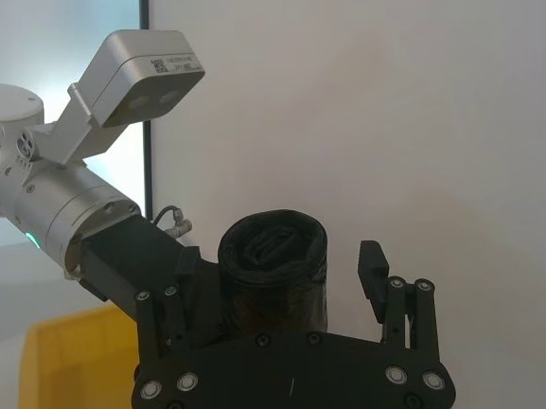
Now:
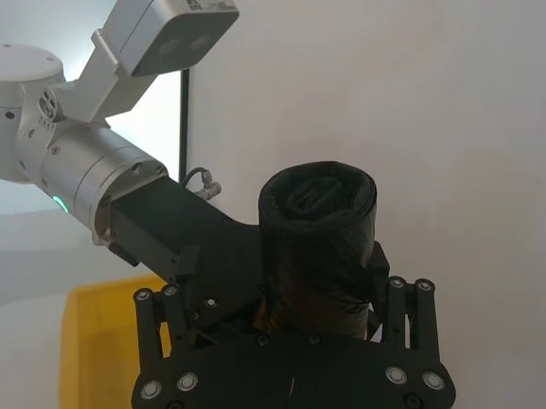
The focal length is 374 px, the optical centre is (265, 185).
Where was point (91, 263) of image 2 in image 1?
[53, 298]
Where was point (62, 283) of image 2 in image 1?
[23, 321]
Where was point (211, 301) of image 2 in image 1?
hidden
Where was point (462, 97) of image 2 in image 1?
[394, 119]
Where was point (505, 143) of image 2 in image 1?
[434, 159]
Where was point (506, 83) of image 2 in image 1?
[430, 105]
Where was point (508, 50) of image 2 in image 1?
[428, 76]
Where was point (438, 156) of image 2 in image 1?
[379, 173]
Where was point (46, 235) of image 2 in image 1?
[5, 271]
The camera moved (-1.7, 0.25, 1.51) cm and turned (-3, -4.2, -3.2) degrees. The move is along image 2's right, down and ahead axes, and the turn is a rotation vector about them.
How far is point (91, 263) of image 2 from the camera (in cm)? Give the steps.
Same point in image 1: (53, 298)
Lens distortion: small
With the camera's turn undone = (53, 298) rotated by (3, 4.2, 3.2) degrees = (85, 263)
Parallax in x = 85 - 91 = -6 px, too small to triangulate
Depth by eye ≈ 58.1 cm
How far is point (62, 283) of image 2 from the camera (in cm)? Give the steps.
Same point in image 1: (23, 321)
Lens distortion: small
With the camera's turn undone = (23, 321) rotated by (3, 4.2, 3.2) degrees = (58, 282)
Parallax in x = 58 - 62 = -4 px, too small to triangulate
Depth by eye ≈ 54.5 cm
